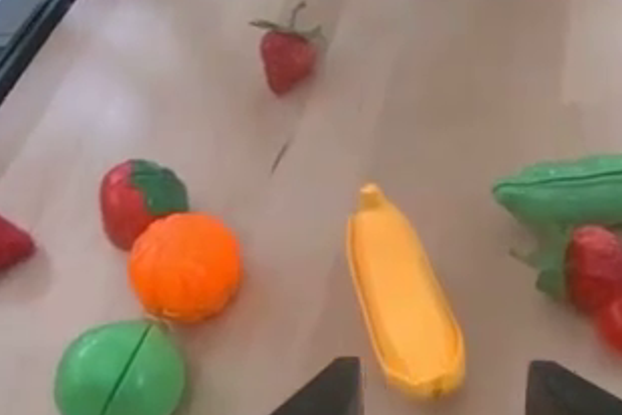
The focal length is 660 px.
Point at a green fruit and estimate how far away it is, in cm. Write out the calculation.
Position in the image: (119, 381)
Edges: (55, 380), (188, 380)
Apparent size = 188 − 55 = 133 px
True size ≈ 5.1 cm
Distance = focal length × true size / apparent size = 660 × 5.1 / 133 = 25.3 cm
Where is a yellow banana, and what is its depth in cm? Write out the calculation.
Position in the image: (405, 297)
Edges: (361, 308), (435, 277)
Apparent size = √((435 − 361)² + (308 − 277)²) = 80 px
True size ≈ 3.2 cm
Distance = focal length × true size / apparent size = 660 × 3.2 / 80 = 26.4 cm
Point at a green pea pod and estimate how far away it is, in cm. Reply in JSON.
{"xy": [608, 184], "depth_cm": 27.2}
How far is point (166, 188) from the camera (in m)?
0.322
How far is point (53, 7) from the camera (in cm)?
51.2
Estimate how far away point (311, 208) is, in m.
0.337
